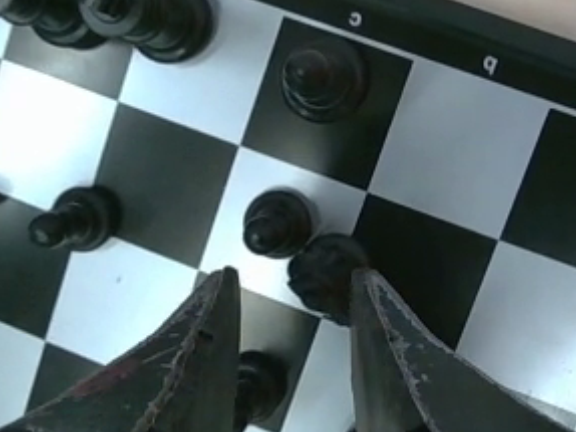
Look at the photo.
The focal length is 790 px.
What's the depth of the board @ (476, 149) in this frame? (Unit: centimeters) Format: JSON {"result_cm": 17.5}
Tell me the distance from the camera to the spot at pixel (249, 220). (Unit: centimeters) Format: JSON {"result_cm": 17.9}
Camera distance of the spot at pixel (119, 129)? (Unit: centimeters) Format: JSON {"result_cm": 18.9}
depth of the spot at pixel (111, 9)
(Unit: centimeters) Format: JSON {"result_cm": 14.1}
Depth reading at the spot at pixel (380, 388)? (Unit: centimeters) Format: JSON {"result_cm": 9.5}
